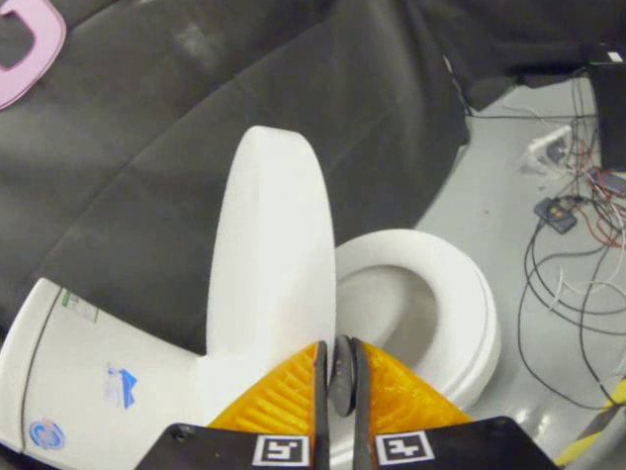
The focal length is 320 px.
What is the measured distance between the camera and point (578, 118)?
742mm

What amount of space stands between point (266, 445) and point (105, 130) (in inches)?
26.50

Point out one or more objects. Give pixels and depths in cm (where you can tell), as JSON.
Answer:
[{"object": "grey floor", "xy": [489, 220], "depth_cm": 80.1}, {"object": "white tank", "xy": [83, 377]}, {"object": "white toilet lid", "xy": [273, 248]}, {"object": "open bowl", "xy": [391, 304]}, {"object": "white seat ring", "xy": [464, 304]}]

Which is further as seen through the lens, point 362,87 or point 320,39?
point 362,87

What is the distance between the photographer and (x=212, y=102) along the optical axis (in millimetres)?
622

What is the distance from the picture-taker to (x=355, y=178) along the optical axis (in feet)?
2.87

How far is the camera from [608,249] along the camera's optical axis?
49.8cm

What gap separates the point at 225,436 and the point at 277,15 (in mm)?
880

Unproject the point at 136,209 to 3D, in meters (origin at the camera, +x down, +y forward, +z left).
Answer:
(-0.057, 0.597, 0.364)

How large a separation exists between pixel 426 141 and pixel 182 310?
0.92m

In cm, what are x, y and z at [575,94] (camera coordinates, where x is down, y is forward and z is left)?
(-59.1, 78.9, -95.9)

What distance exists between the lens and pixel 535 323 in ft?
1.75

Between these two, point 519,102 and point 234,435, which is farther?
point 519,102

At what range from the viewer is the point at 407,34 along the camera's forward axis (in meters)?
0.83

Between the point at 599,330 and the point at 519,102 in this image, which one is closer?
the point at 599,330

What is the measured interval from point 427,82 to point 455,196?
1.483 ft

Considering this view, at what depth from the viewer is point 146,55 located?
504 mm

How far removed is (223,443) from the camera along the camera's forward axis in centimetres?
6.5
